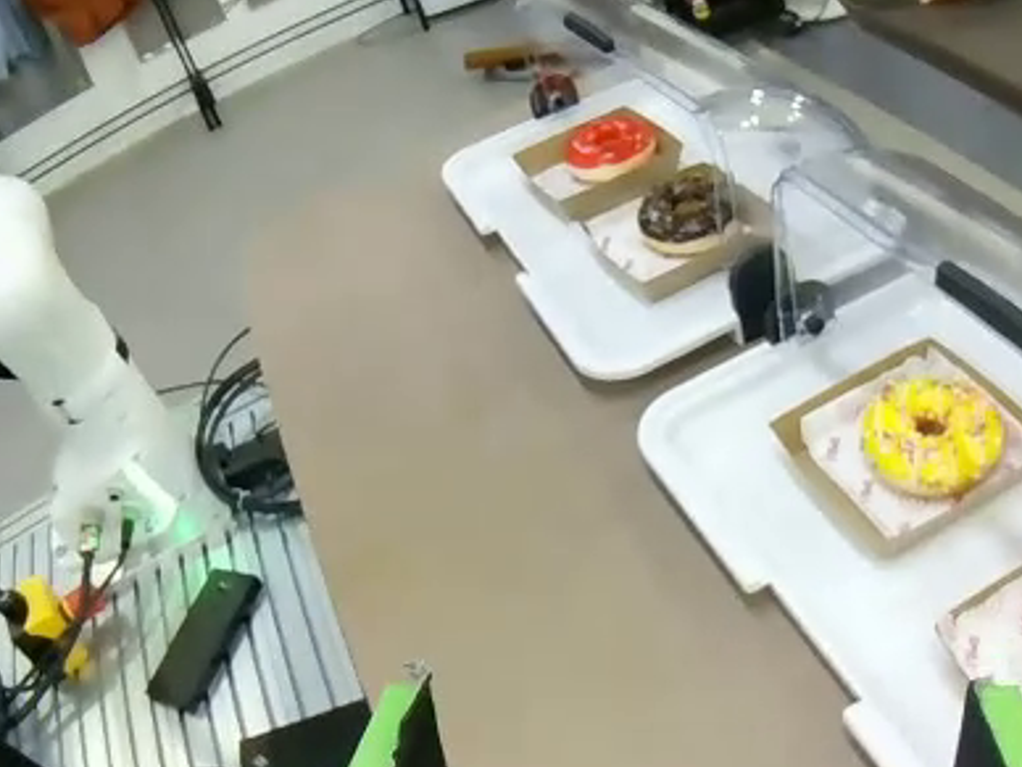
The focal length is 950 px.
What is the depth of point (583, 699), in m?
0.559
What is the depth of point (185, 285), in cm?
277.3
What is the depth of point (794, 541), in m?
0.602
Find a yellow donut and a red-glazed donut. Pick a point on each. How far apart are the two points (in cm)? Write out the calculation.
Yellow donut: at (931, 433), depth ≈ 62.1 cm
Red-glazed donut: at (609, 148), depth ≈ 92.8 cm
Offset in the image plane ≈ 37.2 cm
Depth offset = 92.8 - 62.1 = 30.7 cm
Total distance = √(offset in the image plane² + depth offset²) = √(37.2² + 30.7²) = 48.2 cm
